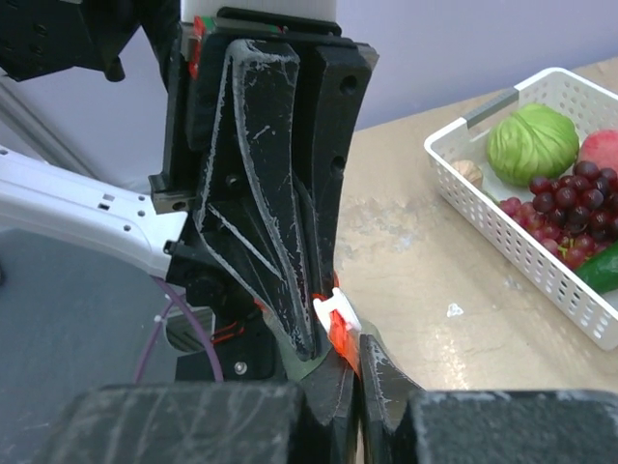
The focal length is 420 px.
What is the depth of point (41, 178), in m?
0.35
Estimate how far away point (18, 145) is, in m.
0.60
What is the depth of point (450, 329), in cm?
44.1
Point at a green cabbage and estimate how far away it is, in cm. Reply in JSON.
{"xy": [535, 139], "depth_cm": 45.9}
